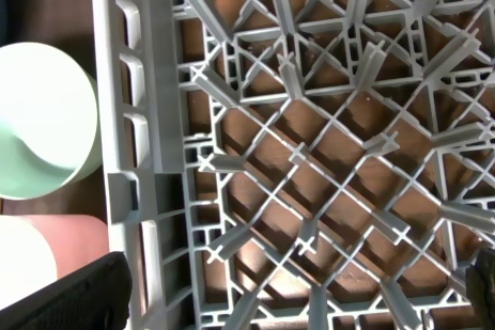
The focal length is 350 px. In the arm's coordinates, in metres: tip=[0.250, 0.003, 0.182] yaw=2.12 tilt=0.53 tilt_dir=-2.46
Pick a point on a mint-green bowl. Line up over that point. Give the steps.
Mint-green bowl: at (26, 123)
Going straight down, the gripper lands at: (312, 219)
Error right in the image ≈ -0.251 m
Error up in the image ≈ 0.080 m
Image right, in the arm's axes = (cos(yaw), sin(yaw)) = (cos(2.12), sin(2.12)) = (-0.522, 0.853)
Image up, in the arm's axes = (-sin(yaw), cos(yaw)) = (-0.853, -0.522)
Move = error right × image right + error up × image up = -0.251 × (-0.522, 0.853) + 0.080 × (-0.853, -0.522) = (0.063, -0.256) m
Target = tip + move = (0.250, 0.003) + (0.063, -0.256) = (0.313, -0.253) m
Distance to move = √(0.063² + (-0.256)²) = 0.264 m
Already lined up (within 0.02 m)? 0.264 ≥ 0.02, so no
